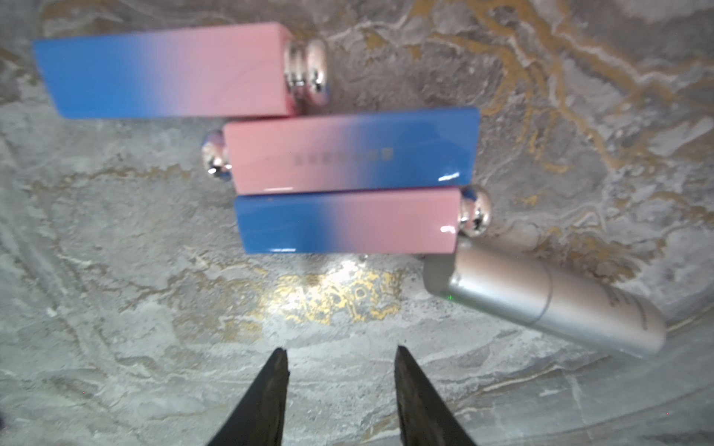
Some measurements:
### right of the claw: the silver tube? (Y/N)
Y

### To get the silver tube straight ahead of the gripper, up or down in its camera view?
up

